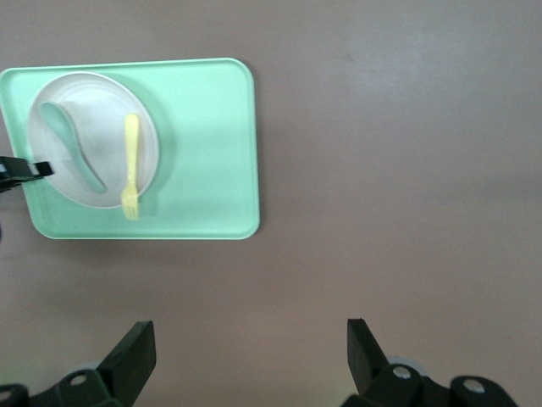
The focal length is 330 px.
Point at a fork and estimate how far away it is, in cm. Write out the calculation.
Location: (129, 197)
Edge pixels: (129, 219), (130, 113)
Size in pixels = √((130 − 129)² + (219 − 113)²) = 106 px
Actual size ≈ 16.2 cm
Distance = focal length × actual size ÷ size in pixels = 330 × 16.2 ÷ 106 = 50.4 cm
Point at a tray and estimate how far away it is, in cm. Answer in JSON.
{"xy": [198, 101], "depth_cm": 46.8}
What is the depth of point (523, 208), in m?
0.478
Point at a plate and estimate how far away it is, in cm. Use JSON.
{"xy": [98, 103], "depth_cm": 47.8}
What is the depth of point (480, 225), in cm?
49.2
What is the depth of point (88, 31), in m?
0.455
